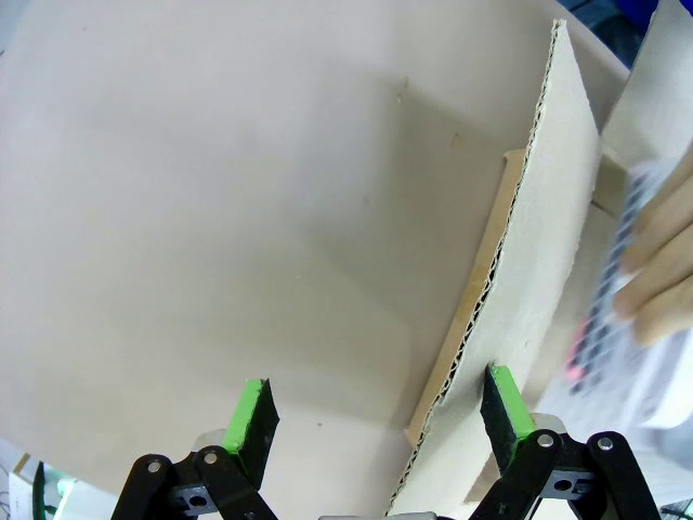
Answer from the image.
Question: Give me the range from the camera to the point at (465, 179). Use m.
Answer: About 0.291 meters from the camera.

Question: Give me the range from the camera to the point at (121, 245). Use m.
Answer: About 0.249 meters from the camera.

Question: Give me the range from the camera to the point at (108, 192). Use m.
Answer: About 0.240 meters from the camera.

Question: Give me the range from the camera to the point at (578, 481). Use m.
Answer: About 0.083 meters from the camera.

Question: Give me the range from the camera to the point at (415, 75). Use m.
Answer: About 0.268 meters from the camera.

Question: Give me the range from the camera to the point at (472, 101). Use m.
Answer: About 0.280 meters from the camera.

